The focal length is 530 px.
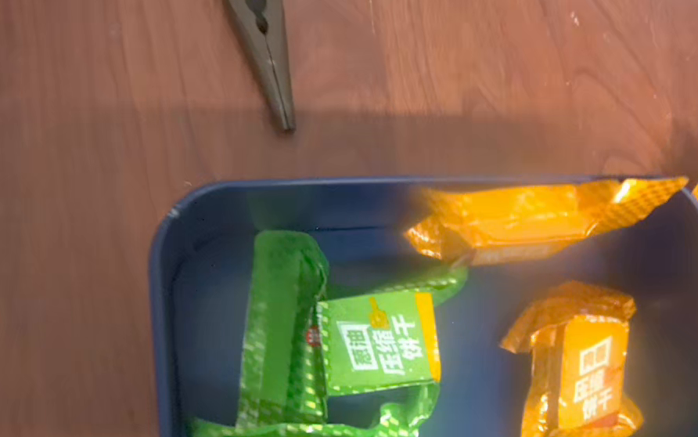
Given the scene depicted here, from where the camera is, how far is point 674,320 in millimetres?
192

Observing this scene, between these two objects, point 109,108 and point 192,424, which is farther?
point 109,108

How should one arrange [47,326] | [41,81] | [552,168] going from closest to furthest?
[47,326], [41,81], [552,168]

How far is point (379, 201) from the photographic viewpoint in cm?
18.6

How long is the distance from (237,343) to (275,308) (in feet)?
0.07

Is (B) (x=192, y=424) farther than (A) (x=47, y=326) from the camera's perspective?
No

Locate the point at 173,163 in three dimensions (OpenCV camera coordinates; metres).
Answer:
(-0.063, -0.017, 0.209)

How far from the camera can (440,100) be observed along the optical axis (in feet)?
0.79

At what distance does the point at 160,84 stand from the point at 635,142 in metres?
0.22

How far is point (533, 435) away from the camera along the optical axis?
0.19 meters

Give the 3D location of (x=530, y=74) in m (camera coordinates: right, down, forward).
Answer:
(0.088, -0.063, 0.256)

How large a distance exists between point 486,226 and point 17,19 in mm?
179

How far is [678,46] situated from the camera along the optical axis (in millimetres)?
282

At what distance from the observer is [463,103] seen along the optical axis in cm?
24.3

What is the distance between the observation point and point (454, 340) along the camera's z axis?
0.21 metres

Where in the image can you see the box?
(160,344)

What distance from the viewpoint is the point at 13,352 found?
0.18 meters

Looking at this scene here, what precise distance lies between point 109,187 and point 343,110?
92 millimetres
